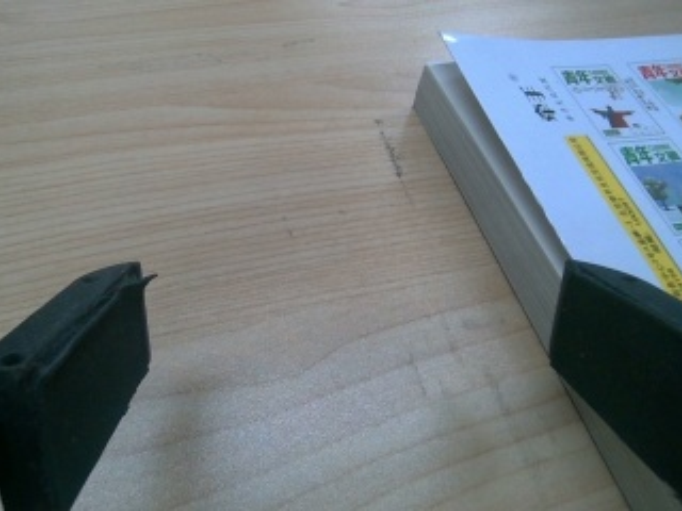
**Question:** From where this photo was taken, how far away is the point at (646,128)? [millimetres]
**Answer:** Roughly 157 millimetres.

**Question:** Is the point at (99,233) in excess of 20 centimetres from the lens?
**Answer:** Nope.

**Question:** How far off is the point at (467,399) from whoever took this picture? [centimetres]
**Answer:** Roughly 12.3 centimetres.

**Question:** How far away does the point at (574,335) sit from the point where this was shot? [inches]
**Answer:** Roughly 3.7 inches.

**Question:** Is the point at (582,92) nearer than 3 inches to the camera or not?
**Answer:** Nope.

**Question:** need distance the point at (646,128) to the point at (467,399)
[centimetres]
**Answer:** Roughly 10.7 centimetres.

